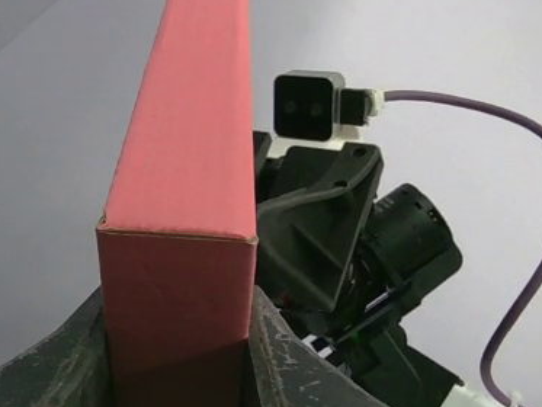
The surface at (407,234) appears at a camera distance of 42.7 cm.
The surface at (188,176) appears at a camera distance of 10.8 cm.
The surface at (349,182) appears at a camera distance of 34.0 cm.
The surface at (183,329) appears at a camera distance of 10.7 cm.
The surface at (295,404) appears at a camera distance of 7.8 cm.
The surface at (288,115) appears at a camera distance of 41.2 cm.
